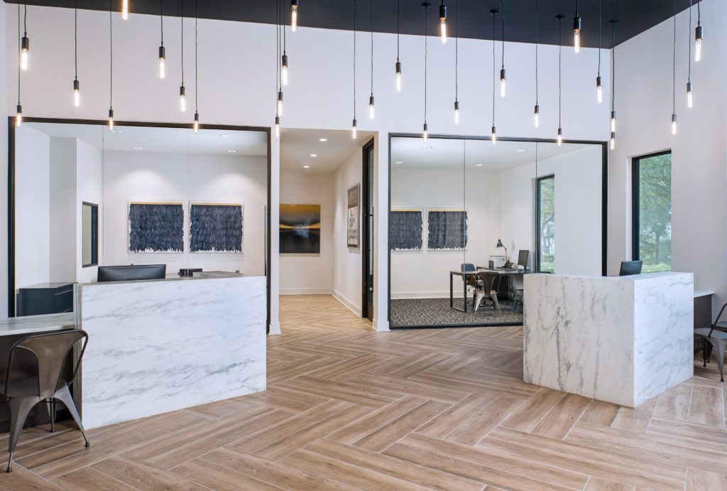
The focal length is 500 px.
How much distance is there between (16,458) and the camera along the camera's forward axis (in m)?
2.87

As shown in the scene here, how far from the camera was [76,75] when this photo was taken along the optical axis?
565cm

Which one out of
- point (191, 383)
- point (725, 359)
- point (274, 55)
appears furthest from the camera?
point (274, 55)

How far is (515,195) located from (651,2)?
2.69 m

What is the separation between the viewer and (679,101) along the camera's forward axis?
242 inches

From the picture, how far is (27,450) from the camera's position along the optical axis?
2.98m

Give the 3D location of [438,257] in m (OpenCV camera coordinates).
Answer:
(1.03, 0.17, 6.92)

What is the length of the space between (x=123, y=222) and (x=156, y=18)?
248 cm

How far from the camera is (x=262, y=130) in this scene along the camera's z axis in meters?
6.36

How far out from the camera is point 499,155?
7.03m

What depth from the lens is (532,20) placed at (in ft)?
20.6

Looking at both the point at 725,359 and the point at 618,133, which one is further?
the point at 618,133

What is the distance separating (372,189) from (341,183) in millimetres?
2287

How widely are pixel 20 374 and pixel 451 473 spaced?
2803 mm

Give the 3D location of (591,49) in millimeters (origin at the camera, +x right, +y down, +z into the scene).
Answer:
(3280, -2816, 7242)

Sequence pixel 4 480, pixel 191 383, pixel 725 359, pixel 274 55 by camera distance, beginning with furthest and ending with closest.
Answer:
pixel 274 55
pixel 725 359
pixel 191 383
pixel 4 480

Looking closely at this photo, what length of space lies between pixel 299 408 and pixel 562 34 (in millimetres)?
5904

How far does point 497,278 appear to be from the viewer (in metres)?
7.05

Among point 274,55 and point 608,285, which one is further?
point 274,55

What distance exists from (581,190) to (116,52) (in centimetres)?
636

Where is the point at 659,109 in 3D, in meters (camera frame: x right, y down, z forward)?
(3.77, -1.74, 6.43)

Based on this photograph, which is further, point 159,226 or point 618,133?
point 618,133

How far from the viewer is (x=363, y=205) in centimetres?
767
